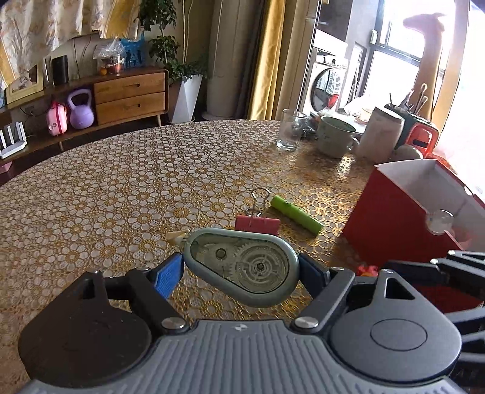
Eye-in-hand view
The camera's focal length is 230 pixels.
* **depth at the pale green mug:** 436 millimetres.
* **camera depth of the green cylinder:** 292 millimetres.
* **the correction tape dispenser measured length:** 70 millimetres.
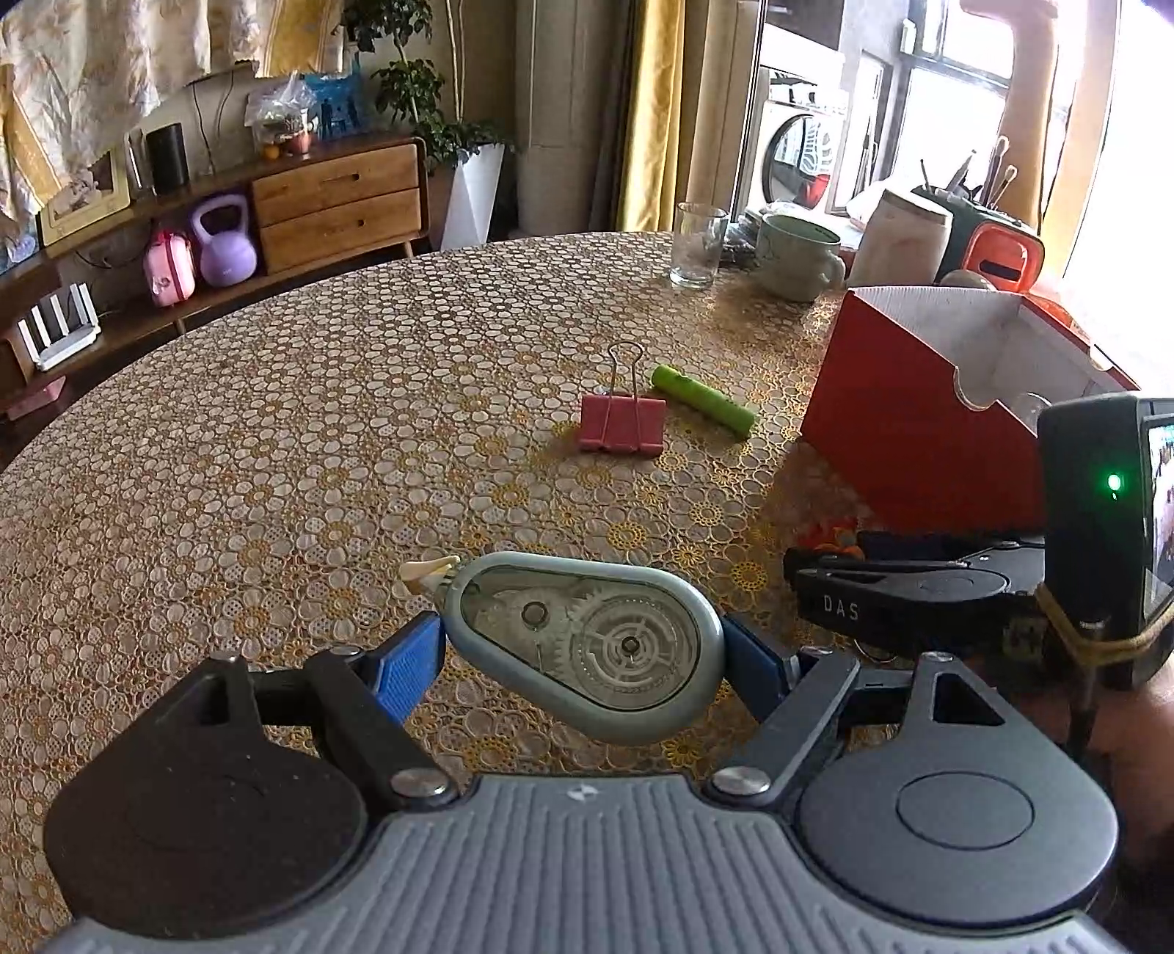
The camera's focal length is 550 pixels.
* **depth at the correction tape:** 133 millimetres.
